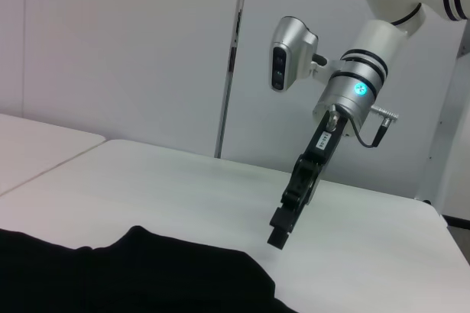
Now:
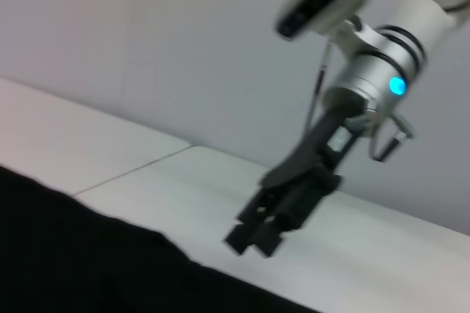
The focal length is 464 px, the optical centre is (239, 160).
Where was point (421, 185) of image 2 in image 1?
[342, 151]
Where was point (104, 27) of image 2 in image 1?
out of view
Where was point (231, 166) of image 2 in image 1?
[152, 156]
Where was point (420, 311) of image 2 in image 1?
[348, 278]
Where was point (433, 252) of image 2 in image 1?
[358, 215]
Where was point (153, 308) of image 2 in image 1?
out of view
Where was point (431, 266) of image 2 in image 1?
[357, 229]
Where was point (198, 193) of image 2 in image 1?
[114, 190]
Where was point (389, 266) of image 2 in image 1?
[316, 236]
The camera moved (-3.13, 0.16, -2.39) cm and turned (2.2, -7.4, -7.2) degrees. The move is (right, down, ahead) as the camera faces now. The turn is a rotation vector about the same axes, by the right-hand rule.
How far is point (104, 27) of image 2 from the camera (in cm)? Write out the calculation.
Match in image 1: out of view, so can't triangulate
Depth ≈ 89.2 cm
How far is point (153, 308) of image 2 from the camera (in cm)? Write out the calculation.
Match in image 1: out of view, so can't triangulate
Depth ≈ 39.0 cm
